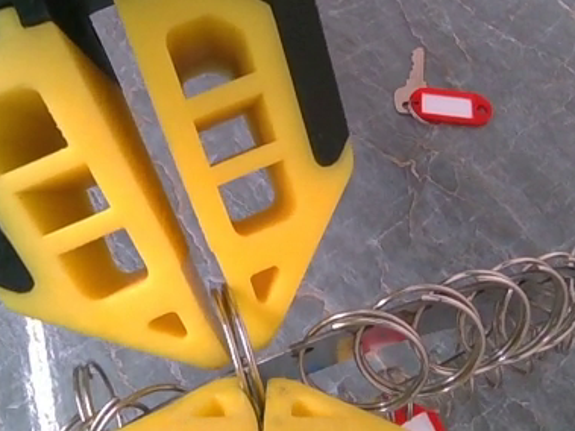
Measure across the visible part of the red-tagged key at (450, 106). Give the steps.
Real span ≈ 4.9 cm
Opposite edges: (409, 102), (492, 111)
Span in the image = √((492 − 409)² + (111 − 102)²) = 83 px
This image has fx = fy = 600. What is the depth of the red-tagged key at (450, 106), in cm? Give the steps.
Distance from the camera = focal length × real span / span in the image = 600 × 4.9 / 83 = 35.4 cm
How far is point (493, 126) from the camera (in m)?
0.35
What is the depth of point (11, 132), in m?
0.09
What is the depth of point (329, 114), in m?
0.09
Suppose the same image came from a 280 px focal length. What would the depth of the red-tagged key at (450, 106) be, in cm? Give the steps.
Distance from the camera = focal length × real span / span in the image = 280 × 4.9 / 83 = 16.5 cm
